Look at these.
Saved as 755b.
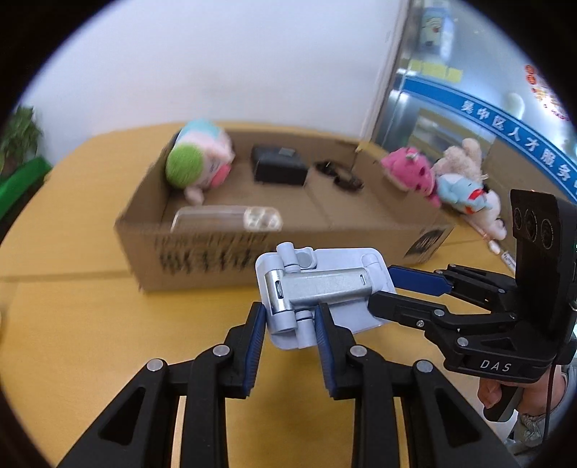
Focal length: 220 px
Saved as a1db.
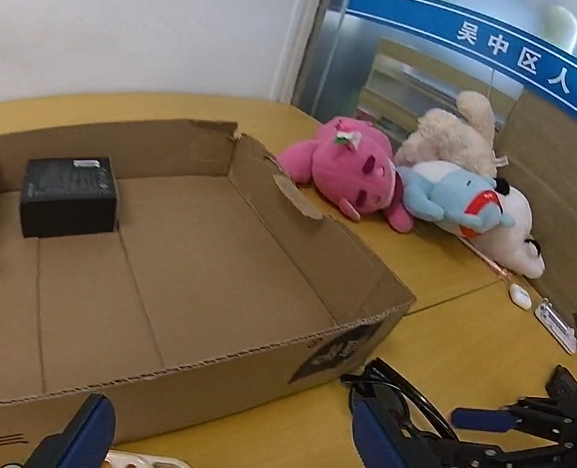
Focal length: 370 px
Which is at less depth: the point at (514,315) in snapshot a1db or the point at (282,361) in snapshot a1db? the point at (282,361) in snapshot a1db
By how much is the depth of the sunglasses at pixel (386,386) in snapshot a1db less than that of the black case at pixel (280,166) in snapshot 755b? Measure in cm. 11.0 centimetres
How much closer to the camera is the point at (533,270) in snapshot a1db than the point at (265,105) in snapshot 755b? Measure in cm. 23.0 centimetres
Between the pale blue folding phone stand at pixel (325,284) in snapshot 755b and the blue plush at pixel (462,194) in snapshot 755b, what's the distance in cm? about 57.8 centimetres
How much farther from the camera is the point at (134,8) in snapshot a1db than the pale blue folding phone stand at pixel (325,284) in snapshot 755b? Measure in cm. 54.8 centimetres
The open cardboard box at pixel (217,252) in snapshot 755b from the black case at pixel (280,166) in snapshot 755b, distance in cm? about 25.2 centimetres
